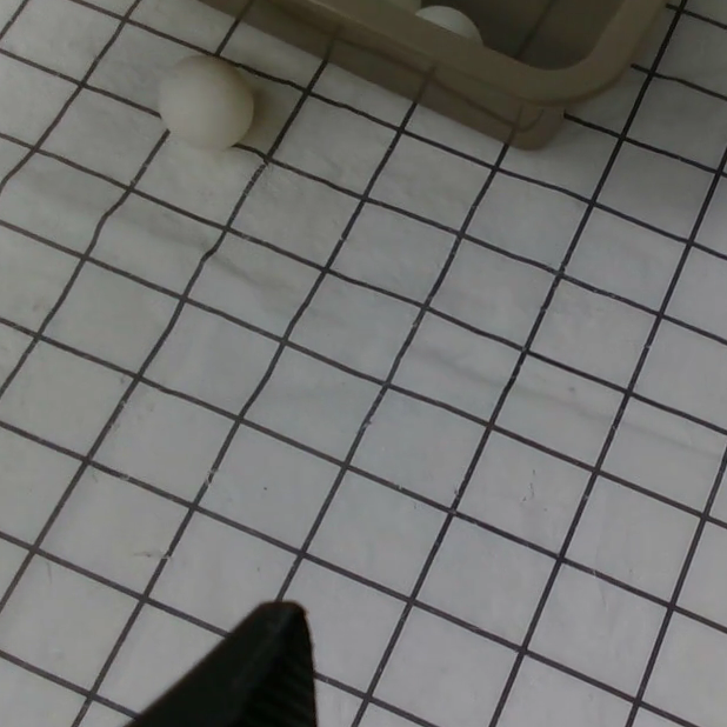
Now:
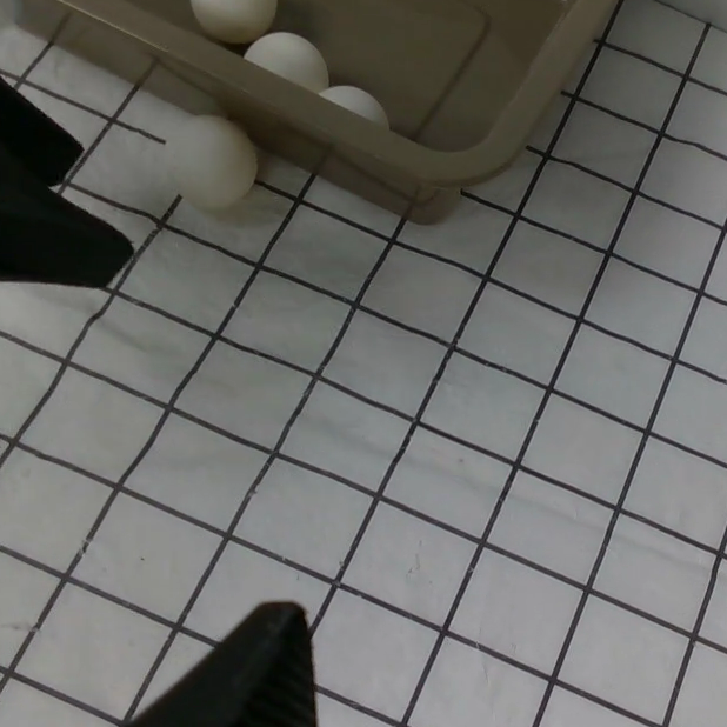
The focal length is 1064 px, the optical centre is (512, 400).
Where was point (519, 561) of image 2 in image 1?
[634, 489]
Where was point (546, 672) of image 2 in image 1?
[664, 598]
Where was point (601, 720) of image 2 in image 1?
[723, 646]
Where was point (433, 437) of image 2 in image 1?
[543, 365]
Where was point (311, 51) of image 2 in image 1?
out of view
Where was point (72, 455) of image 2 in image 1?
[194, 389]
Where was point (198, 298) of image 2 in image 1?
[306, 232]
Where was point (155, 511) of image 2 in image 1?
[276, 442]
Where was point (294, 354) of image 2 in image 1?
[402, 286]
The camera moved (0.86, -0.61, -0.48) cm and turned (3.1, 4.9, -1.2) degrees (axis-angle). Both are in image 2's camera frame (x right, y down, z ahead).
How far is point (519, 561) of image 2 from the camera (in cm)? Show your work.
Match in image 1: (634, 489)
Lens distortion: small
Without the rotation = (634, 489) rotated by (-3.1, -4.9, 1.2) degrees = (540, 548)
Disparity in x = 540 - 519 = 21 px
Pixels from centre = 540 - 512 = 28 px
Depth = (focal length * move right - pixels from centre * move ahead) / disparity = (1064 * 0.86 - 28 * (-0.48)) / 21 = (915.04 - (-13.44)) / 21 = 928.48 / 21 = 44.2 cm
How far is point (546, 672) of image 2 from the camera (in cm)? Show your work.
Match in image 1: (664, 598)
Lens distortion: small
Without the rotation = (664, 598) rotated by (-3.1, -4.9, 1.2) degrees = (568, 659)
Disparity in x = 568 - 546 = 22 px
Pixels from centre = 568 - 512 = 56 px
Depth = (focal length * move right - pixels from centre * move ahead) / disparity = (1064 * 0.86 - 56 * (-0.48)) / 22 = (915.04 - (-26.88)) / 22 = 941.92 / 22 = 42.8 cm
